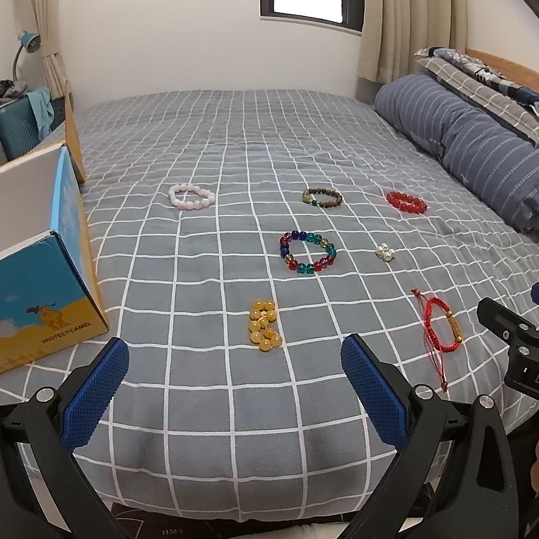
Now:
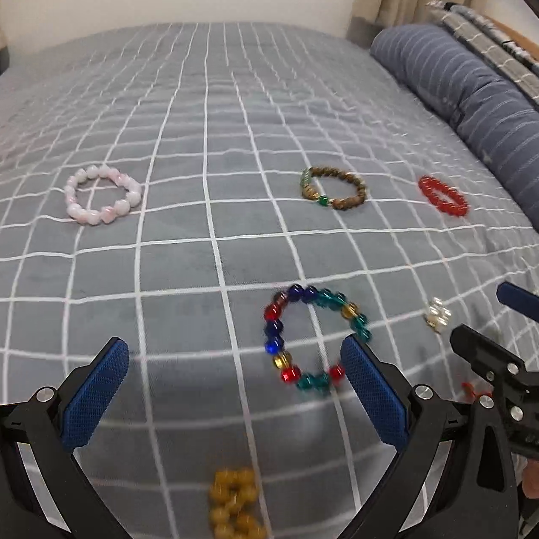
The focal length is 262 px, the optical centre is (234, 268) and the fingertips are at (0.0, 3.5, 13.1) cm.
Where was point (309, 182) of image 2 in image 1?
[307, 195]
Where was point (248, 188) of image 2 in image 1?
[273, 198]
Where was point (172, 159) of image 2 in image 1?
[230, 185]
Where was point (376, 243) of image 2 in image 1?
[345, 221]
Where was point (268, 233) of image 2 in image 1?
[282, 214]
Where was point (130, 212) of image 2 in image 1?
[209, 206]
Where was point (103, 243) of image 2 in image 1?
[197, 216]
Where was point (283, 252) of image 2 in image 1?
[290, 221]
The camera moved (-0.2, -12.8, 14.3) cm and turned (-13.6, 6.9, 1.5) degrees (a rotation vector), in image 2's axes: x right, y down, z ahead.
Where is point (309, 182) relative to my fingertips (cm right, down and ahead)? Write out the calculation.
Match in image 1: (307, 195)
Lens distortion: small
Without the rotation = (307, 195) rotated by (13.6, -6.9, -1.5) degrees = (277, 123)
Shift in y = 123 - 182 = -59 px
Pixels from centre = 123 - 268 = -145 px
Depth = (focal length * move down - pixels from centre * move ahead) / shift = (262 * (-12.8) - (-145) * 14.3) / (-59) = (-3353.6 - (-2073.5)) / (-59) = -1280.1 / (-59) = 21.7 cm
Right of the camera ≈ 6.6 cm
Down from the camera ≈ -7.7 cm
Offset = (right, down, depth) - fingertips = (6.6, -7.7, 21.7) - (0.0, 3.5, 13.1) = (6.6, -11.2, 8.6) cm
Between the fingers? no
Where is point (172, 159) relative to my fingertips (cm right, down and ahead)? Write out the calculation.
Match in image 1: (230, 185)
Lens distortion: small
Without the rotation = (230, 185) rotated by (13.6, -6.9, -1.5) degrees = (192, 109)
Shift in y = 109 - 159 = -50 px
Pixels from centre = 109 - 268 = -159 px
Depth = (focal length * move down - pixels from centre * move ahead) / shift = (262 * (-12.8) - (-159) * 14.3) / (-50) = (-3353.6 - (-2273.7)) / (-50) = -1079.9 / (-50) = 21.6 cm
Right of the camera ≈ -5.5 cm
Down from the camera ≈ -9.8 cm
Offset = (right, down, depth) - fingertips = (-5.5, -9.8, 21.6) - (0.0, 3.5, 13.1) = (-5.5, -13.3, 8.5) cm
Between the fingers? no
